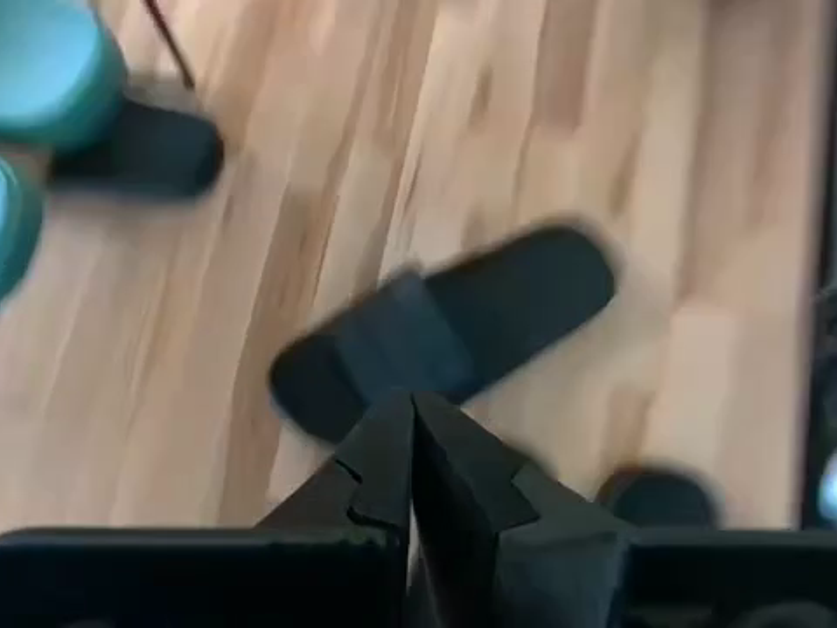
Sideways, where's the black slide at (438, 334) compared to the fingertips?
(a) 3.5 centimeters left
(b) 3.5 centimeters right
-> (b) 3.5 centimeters right
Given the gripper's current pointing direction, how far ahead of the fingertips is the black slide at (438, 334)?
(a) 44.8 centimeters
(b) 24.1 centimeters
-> (b) 24.1 centimeters
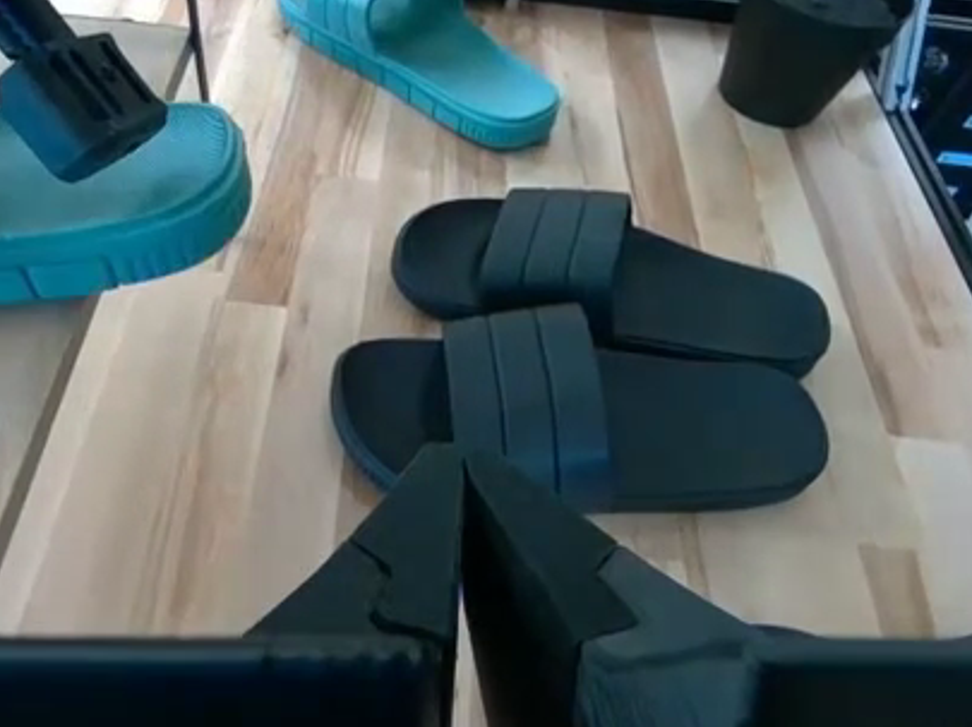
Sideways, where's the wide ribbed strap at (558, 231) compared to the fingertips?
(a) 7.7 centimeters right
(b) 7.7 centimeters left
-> (a) 7.7 centimeters right
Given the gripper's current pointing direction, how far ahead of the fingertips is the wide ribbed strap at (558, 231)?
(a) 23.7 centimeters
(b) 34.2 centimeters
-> (b) 34.2 centimeters
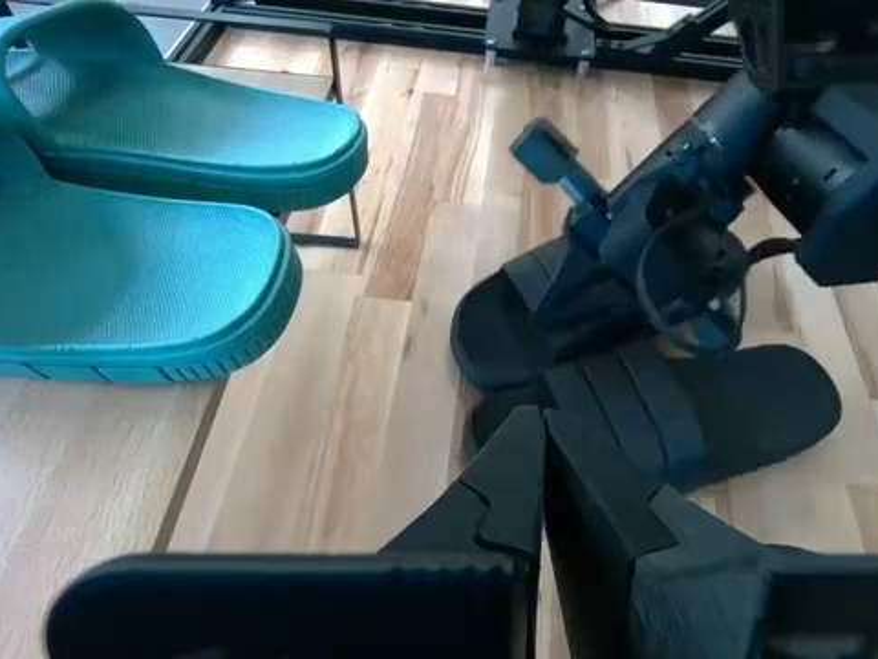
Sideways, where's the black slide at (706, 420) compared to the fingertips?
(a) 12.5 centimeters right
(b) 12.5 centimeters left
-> (a) 12.5 centimeters right
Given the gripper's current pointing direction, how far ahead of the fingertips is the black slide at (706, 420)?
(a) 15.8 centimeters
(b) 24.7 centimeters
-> (b) 24.7 centimeters
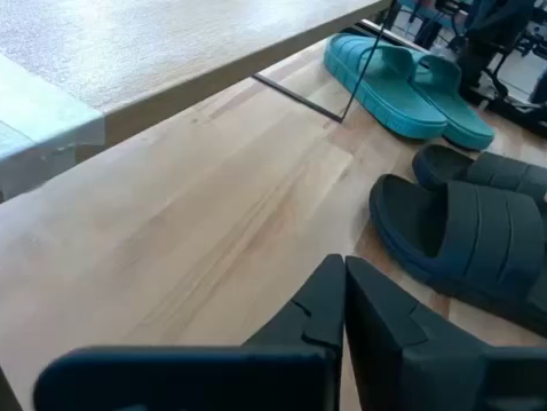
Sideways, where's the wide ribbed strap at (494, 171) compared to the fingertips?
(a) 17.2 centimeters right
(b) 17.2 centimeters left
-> (a) 17.2 centimeters right
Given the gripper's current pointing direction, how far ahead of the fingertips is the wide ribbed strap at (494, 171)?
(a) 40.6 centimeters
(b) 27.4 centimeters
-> (b) 27.4 centimeters
